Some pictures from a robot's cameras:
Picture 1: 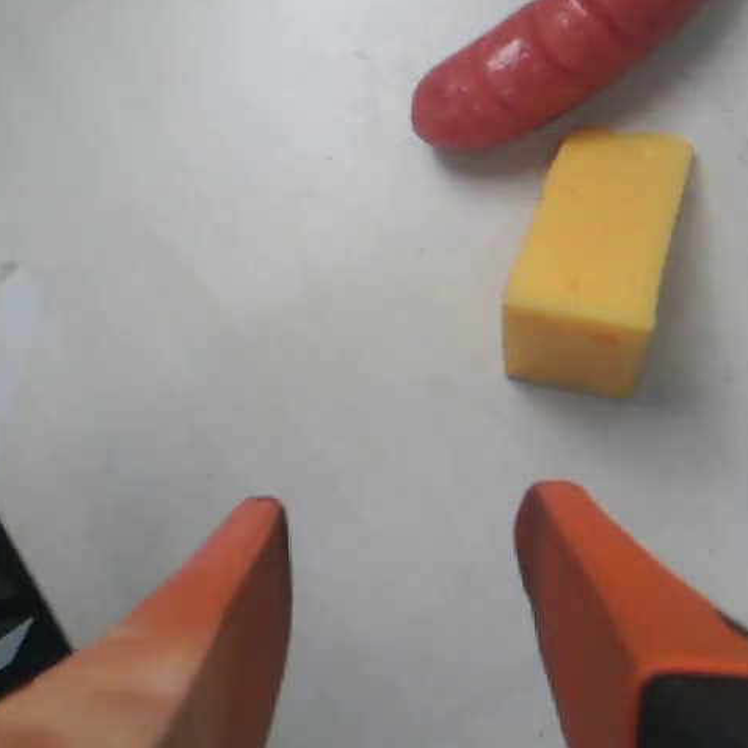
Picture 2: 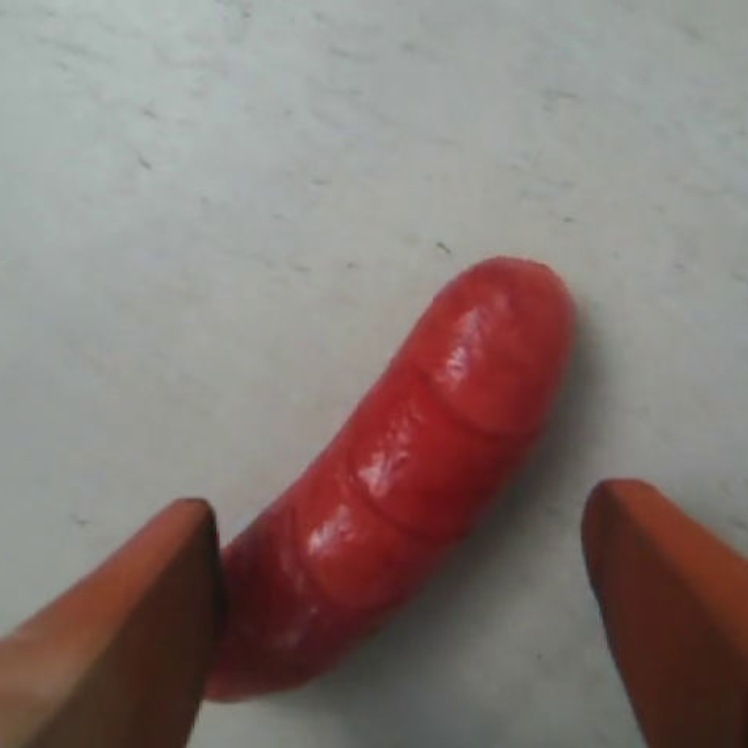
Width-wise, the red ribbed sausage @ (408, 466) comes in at 2.6 centimetres.
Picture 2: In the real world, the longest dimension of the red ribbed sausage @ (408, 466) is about 8.9 centimetres.
